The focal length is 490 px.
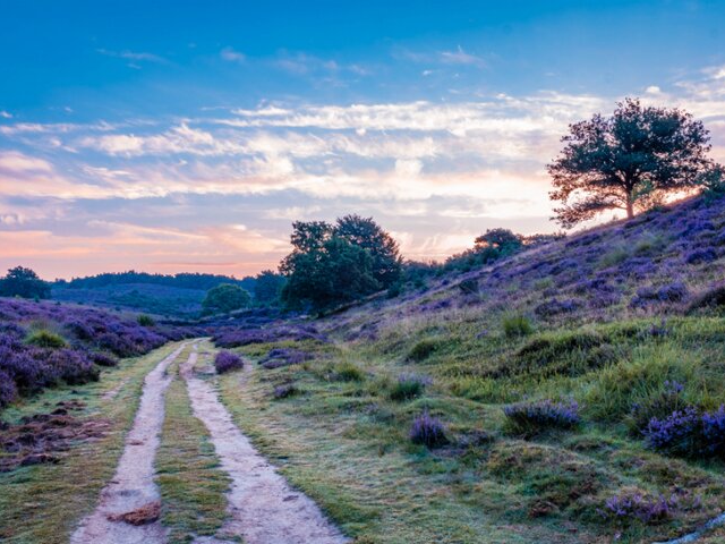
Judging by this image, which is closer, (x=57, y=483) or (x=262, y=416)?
(x=57, y=483)

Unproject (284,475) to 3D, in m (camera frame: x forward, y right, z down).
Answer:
(8.00, -1.28, 3.34)

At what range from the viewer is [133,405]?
1400cm

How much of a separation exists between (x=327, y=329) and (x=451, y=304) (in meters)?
17.6

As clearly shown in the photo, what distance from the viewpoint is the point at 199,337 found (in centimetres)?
5412

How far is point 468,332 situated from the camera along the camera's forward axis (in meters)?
18.8

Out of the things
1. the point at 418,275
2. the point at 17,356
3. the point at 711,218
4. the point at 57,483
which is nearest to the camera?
the point at 57,483

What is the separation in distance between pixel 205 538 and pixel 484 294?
81.9 feet

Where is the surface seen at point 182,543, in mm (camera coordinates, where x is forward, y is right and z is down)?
(5495, -2037, 3078)

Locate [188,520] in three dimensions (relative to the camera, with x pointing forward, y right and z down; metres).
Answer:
(6.07, -2.18, 3.12)

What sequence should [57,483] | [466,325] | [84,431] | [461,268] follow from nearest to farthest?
[57,483] → [84,431] → [466,325] → [461,268]

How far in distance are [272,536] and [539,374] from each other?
8.01 metres

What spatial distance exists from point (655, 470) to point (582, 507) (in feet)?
4.16

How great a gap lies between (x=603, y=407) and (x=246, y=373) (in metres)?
15.8

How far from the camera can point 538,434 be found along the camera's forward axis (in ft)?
27.3

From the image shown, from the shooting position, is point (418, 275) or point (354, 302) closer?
point (354, 302)

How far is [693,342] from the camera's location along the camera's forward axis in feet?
34.2

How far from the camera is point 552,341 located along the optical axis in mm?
12987

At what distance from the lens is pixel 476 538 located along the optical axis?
18.1 ft

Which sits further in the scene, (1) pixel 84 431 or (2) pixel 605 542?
(1) pixel 84 431

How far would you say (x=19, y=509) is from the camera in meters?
6.41

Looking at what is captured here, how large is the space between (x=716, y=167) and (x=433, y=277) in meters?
32.8

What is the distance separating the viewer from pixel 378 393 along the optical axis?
43.5 ft
